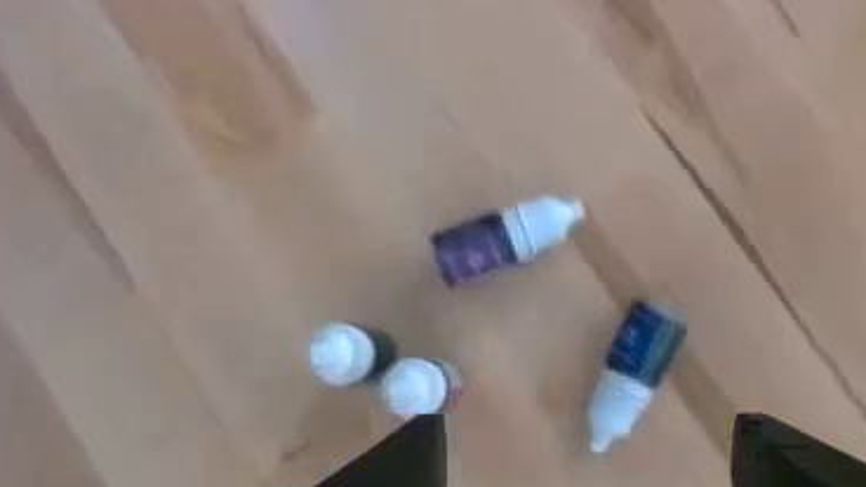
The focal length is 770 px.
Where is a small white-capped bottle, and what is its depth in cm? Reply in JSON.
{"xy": [507, 236], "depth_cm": 23.7}
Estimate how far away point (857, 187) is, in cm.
24.5
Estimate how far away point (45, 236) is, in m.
0.269
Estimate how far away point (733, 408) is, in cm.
24.5
